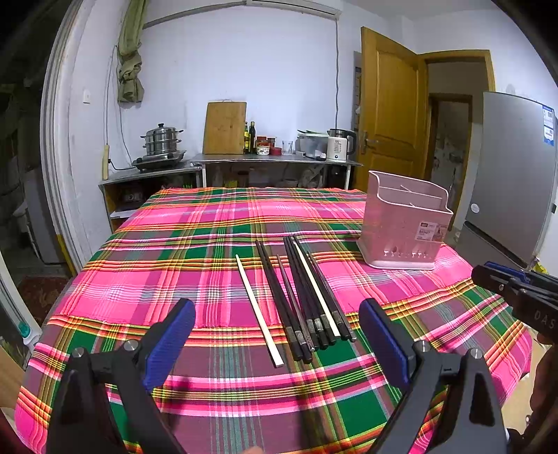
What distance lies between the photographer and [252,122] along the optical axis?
1.52 meters

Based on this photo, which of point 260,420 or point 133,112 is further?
point 133,112

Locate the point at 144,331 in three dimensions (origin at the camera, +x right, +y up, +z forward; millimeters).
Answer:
(-146, -102, 190)

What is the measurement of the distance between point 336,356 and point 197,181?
1281 millimetres

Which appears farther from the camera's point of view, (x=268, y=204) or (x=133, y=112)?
(x=133, y=112)

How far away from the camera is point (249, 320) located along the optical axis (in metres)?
0.23

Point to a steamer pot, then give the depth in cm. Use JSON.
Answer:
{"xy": [162, 140], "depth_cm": 117.5}

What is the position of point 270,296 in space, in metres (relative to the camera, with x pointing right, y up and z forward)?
(-0.007, -0.070, 0.261)

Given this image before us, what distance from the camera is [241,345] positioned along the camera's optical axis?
19.4cm

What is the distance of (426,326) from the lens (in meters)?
0.20

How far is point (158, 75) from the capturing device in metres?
1.15

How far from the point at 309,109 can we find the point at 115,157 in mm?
1604

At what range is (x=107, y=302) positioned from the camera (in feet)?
0.70

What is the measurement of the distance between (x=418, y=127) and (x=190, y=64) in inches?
81.05

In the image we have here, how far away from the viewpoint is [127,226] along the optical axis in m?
0.41

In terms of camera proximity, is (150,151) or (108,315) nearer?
(108,315)

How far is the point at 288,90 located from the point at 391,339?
1.89m

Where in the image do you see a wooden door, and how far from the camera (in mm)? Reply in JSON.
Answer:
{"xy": [391, 108], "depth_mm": 1341}

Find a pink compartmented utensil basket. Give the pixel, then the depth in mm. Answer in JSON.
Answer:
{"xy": [406, 224], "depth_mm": 283}

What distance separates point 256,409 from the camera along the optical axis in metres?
0.14
